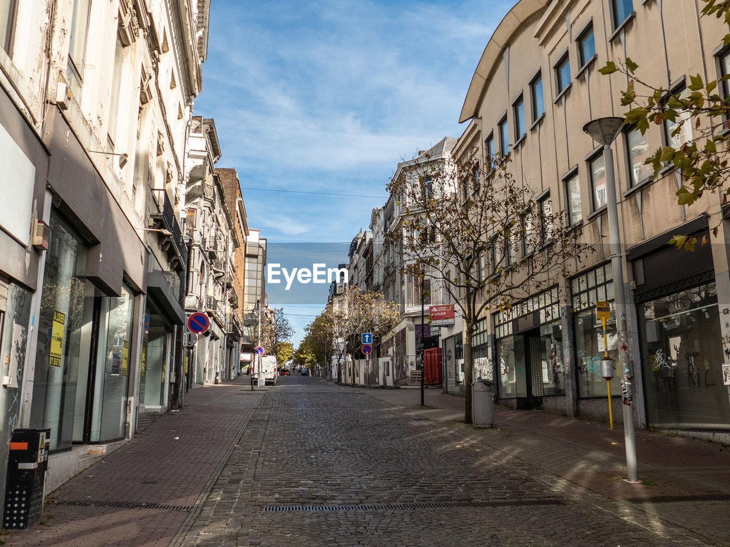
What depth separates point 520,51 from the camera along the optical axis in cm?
2197

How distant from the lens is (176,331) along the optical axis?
20.5m

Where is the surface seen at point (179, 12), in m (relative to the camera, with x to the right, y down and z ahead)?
(-4.97, -7.01, 17.95)

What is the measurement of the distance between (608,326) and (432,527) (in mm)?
10715

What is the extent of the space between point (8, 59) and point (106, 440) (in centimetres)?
719

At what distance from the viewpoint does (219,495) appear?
7691 millimetres

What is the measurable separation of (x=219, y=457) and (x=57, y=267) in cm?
397

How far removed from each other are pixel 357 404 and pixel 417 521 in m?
17.0

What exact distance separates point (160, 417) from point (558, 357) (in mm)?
10816

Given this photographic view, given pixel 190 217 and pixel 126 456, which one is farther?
pixel 190 217

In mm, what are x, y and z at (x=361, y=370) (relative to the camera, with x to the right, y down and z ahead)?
(-230, 7064, 48629)

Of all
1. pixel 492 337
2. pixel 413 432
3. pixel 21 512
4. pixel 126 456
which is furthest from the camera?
pixel 492 337

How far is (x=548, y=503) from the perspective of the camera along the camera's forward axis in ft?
24.0

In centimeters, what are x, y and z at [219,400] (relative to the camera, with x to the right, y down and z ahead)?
(-532, 466, 2453)

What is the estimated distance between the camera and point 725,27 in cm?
1130

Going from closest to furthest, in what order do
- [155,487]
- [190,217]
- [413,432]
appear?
[155,487]
[413,432]
[190,217]

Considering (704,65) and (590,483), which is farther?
(704,65)

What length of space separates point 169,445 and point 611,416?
9339 millimetres

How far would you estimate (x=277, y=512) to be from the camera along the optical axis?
22.4 ft

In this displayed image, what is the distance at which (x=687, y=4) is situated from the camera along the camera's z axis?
1228 cm

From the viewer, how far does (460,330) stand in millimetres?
28994

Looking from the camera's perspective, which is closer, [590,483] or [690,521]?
[690,521]

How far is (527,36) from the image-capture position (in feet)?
70.4
